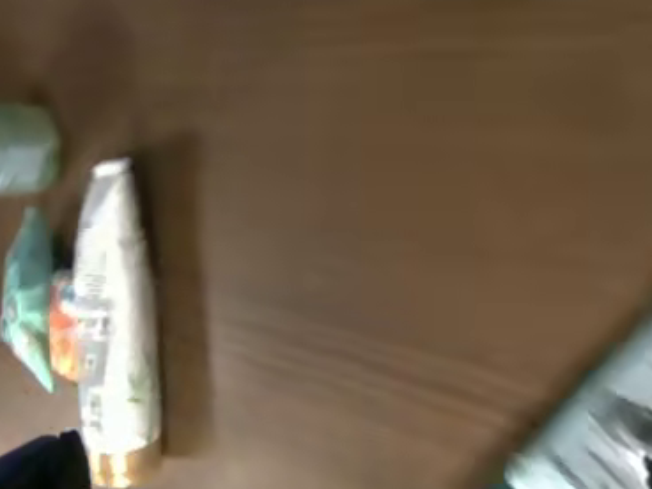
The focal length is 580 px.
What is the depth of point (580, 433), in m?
0.25
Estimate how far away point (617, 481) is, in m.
0.24
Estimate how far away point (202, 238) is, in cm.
36.3
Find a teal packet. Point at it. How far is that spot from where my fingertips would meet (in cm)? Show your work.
Where the fingertips would meet: pixel (355, 473), depth ≈ 9.5 cm
Teal packet: pixel (29, 266), depth ≈ 40.4 cm
Ahead = object depth - fingertip depth = 40.4 - 9.5 = 30.9 cm
Right of the fingertips ≈ -23.1 cm
Down from the fingertips ≈ -3.2 cm
Straight-line distance = sqrt(ahead^2 + right^2 + down^2) = sqrt(30.9^2 + (-23.1)^2 + (-3.2)^2) = 38.7 cm
